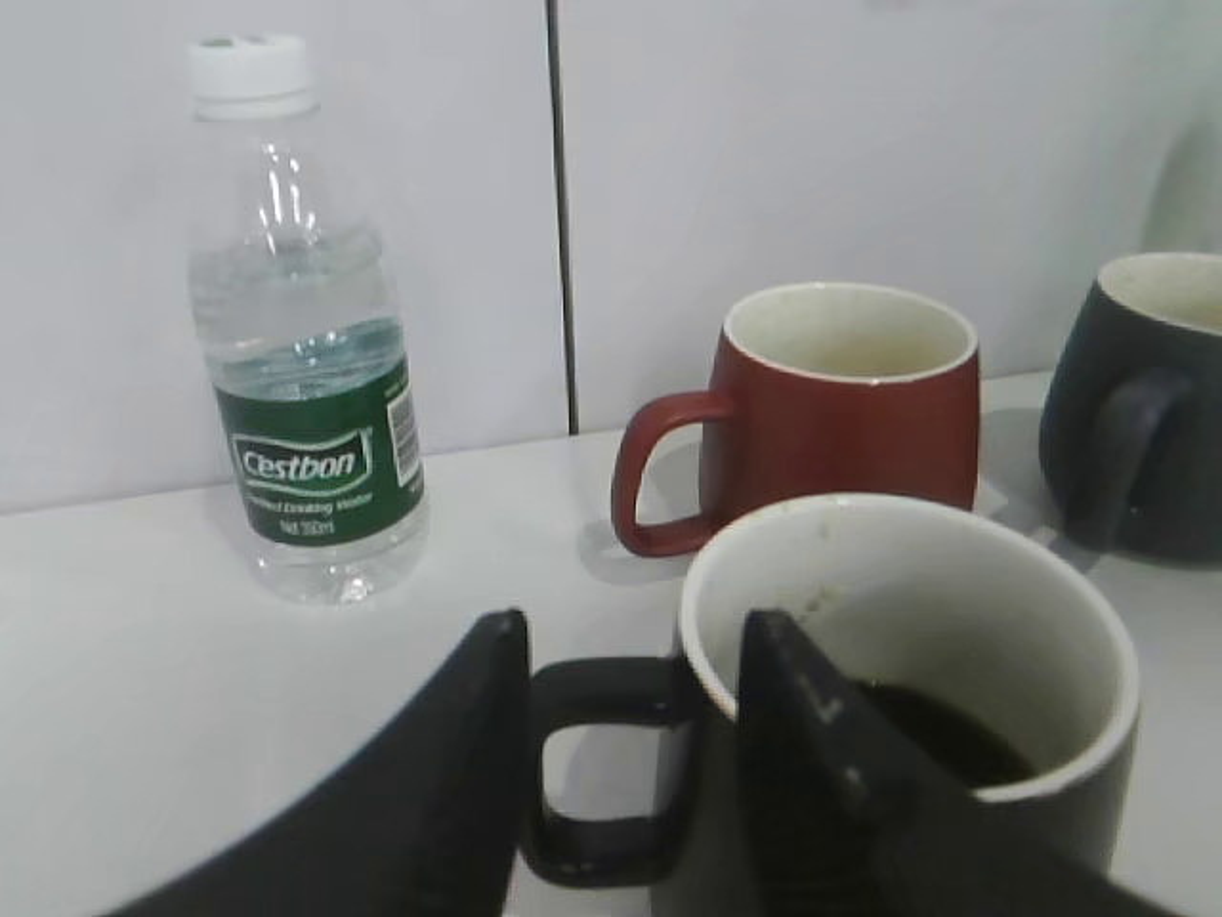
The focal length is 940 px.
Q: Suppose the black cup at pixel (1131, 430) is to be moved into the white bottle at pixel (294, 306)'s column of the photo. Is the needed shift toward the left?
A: yes
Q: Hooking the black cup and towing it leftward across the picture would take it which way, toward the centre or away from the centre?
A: toward the centre
